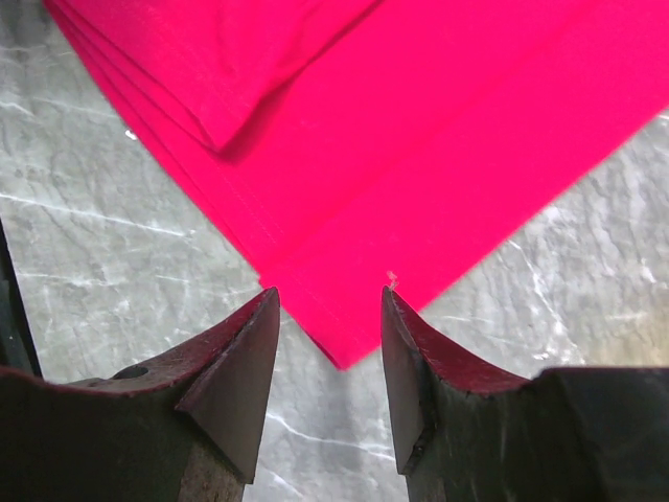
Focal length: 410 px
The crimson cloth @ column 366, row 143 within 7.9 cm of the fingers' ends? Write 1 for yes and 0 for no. 0
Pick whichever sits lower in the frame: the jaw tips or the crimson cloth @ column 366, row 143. the jaw tips
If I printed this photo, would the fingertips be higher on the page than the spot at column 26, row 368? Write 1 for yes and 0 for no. 1
